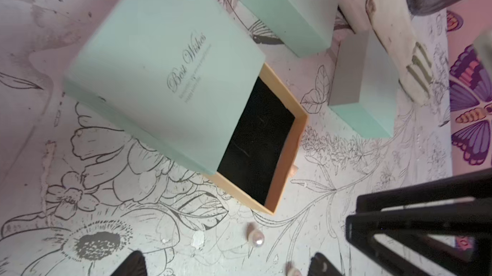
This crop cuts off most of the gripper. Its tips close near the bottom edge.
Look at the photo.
Compute the distance from the fingertips to the mint jewelry box at 170,71. (in cm) Format: JSON Answer: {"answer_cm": 9.6}
